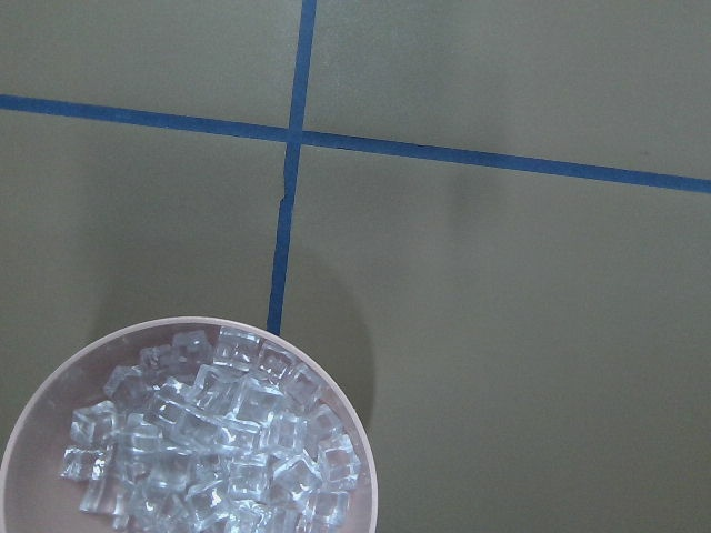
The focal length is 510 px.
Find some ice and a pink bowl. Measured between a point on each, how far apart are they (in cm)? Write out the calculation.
Ice: at (94, 424), depth ~ 31.6 cm
Pink bowl: at (38, 502), depth ~ 29.4 cm
Offset in the image plane ~ 4.4 cm
Depth offset = 31.6 - 29.4 = 2.2 cm
Total distance = sqrt(offset in the image plane**2 + depth offset**2) = sqrt(4.4**2 + 2.2**2) = 4.9 cm
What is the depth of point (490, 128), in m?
0.379
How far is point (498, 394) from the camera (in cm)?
38.3
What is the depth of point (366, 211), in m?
0.375
